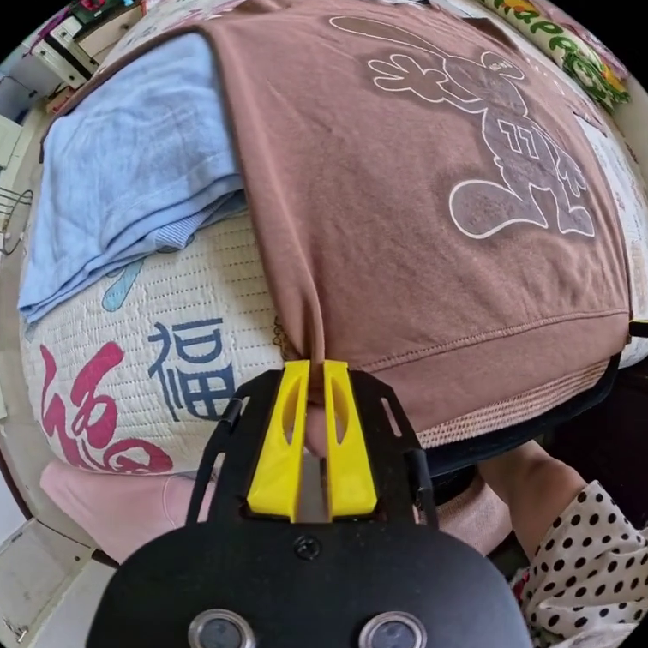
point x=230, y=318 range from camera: 17.9 centimeters.
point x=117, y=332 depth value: 16.4 centimeters.
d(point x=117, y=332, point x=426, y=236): 26.5 centimeters.
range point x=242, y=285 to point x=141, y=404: 14.1 centimeters.
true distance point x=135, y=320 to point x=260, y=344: 11.4 centimeters.
